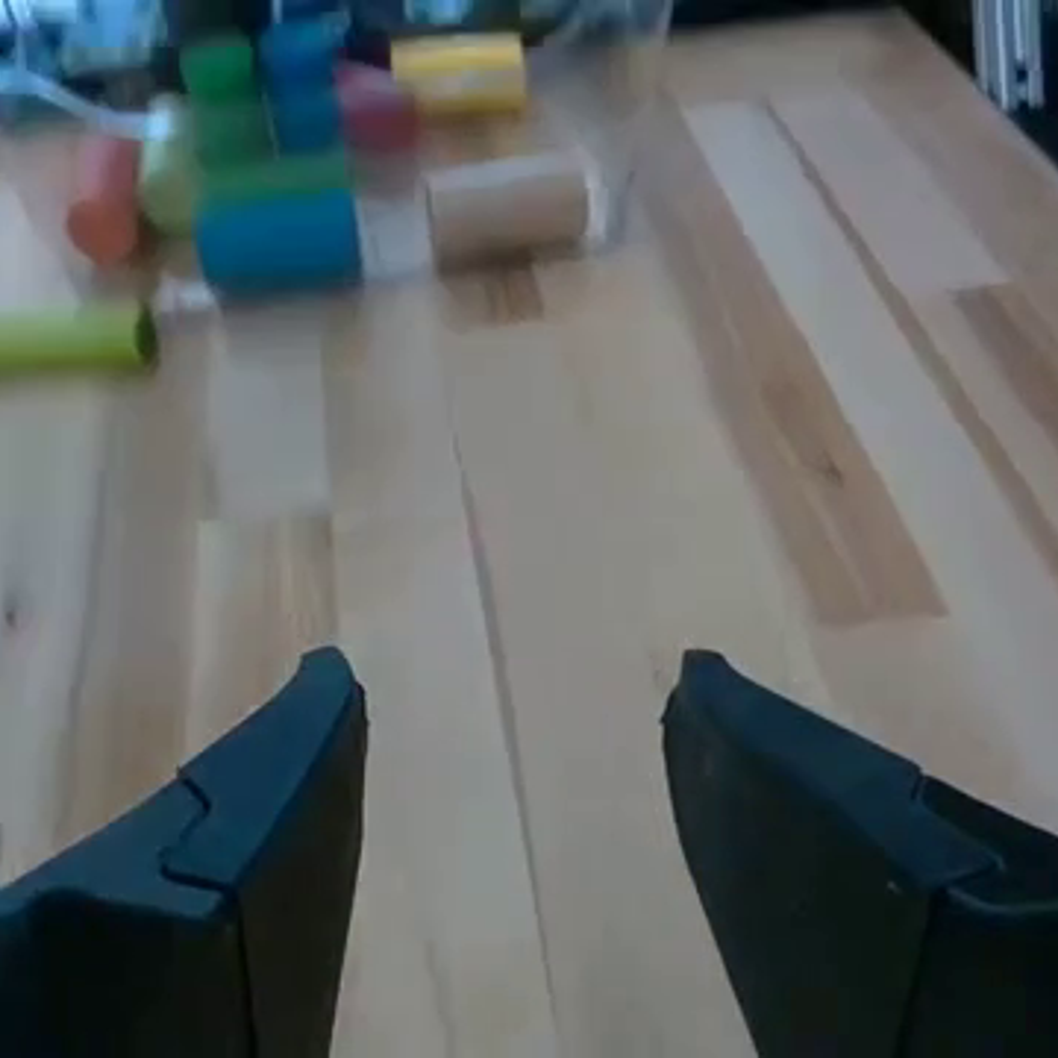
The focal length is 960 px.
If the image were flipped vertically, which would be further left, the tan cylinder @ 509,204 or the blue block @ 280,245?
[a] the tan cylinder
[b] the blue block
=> b
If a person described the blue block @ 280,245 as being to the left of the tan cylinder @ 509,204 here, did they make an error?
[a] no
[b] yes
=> a
